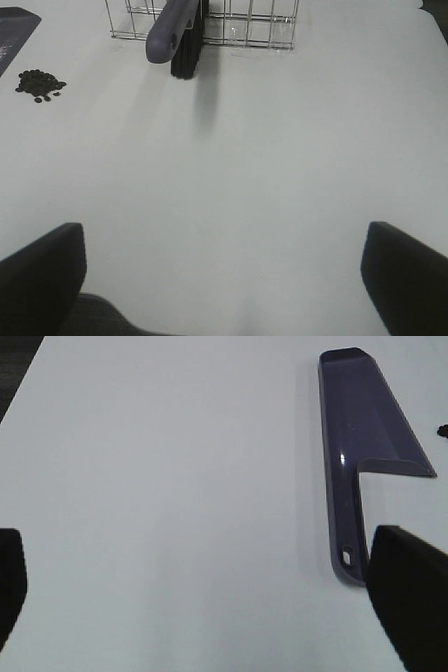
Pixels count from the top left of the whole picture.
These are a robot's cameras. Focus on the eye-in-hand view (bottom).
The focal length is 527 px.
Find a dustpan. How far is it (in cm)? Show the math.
Location: (360, 446)
Edges: (324, 469), (429, 461)
Apparent span = √((429 - 324)² + (469 - 461)²) = 105 px
Physical span ≈ 9.2 cm
Depth = focal length × physical span / apparent span = 527 × 9.2 / 105 = 46.2 cm
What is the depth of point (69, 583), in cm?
38.3
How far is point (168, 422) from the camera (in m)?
0.49
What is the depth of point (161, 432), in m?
0.48
